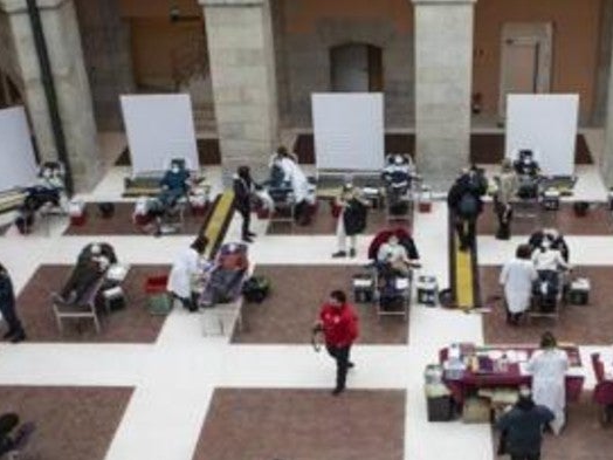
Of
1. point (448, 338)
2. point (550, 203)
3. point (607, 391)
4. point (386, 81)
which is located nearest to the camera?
point (607, 391)

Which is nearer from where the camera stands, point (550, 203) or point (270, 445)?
point (270, 445)

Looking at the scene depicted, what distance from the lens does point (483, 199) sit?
1999 centimetres

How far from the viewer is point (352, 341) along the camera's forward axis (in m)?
14.1

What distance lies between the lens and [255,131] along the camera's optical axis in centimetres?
2101

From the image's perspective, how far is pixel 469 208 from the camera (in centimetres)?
1724

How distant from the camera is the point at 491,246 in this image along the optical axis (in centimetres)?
1834

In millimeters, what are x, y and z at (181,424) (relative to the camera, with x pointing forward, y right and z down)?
(14433, -1826, 2881)

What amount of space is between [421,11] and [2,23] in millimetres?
8760

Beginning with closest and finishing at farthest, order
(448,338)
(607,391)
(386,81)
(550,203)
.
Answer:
(607,391), (448,338), (550,203), (386,81)

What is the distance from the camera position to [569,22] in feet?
75.8

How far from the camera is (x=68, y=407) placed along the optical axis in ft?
49.1

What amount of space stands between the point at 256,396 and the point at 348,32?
12.0 metres

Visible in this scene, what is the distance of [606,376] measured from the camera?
526 inches

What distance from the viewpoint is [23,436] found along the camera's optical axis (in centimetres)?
1339

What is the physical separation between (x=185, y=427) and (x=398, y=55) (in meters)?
12.8

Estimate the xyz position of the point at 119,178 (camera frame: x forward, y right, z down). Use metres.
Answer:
(22.54, -4.30, -1.21)

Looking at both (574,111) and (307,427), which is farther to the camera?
(574,111)

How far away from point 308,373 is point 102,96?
12760mm

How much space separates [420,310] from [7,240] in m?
8.86

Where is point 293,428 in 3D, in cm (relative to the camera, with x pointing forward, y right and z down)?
(1409, -18, 292)

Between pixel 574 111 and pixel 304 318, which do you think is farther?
pixel 574 111

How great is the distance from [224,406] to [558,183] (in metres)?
9.59
